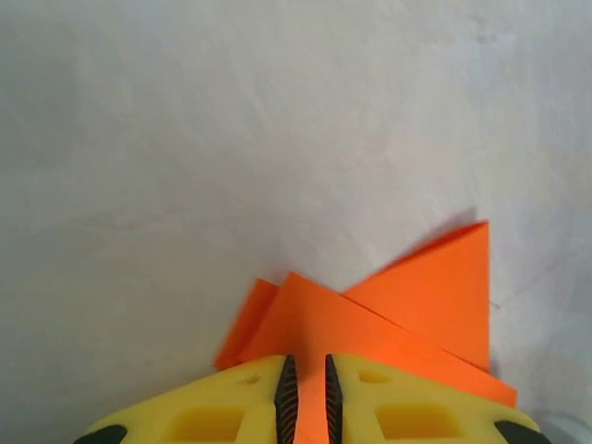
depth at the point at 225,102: 0.074 meters.
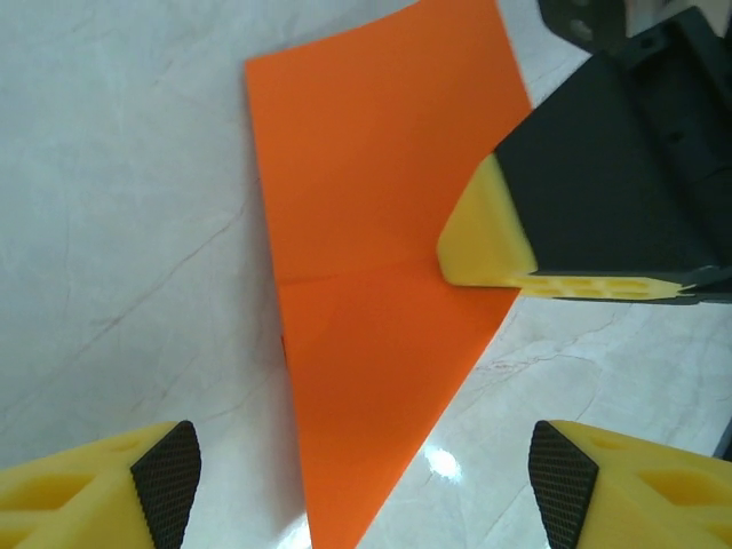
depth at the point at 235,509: 0.154 meters.
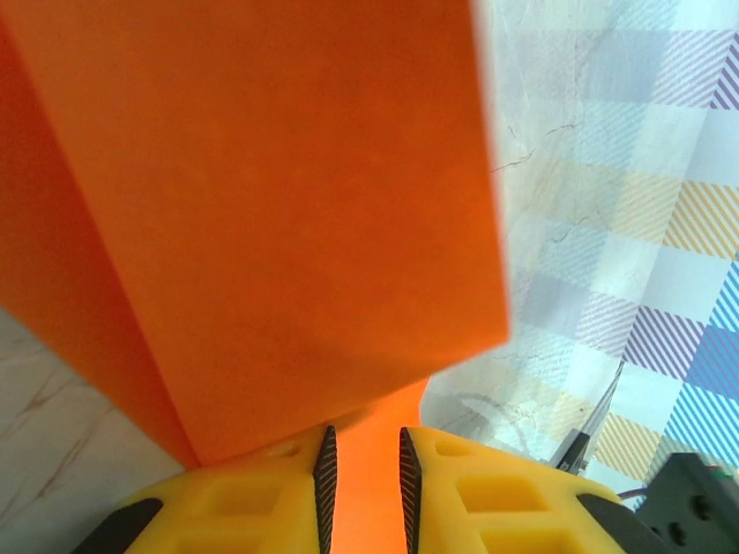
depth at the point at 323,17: 0.064 meters.
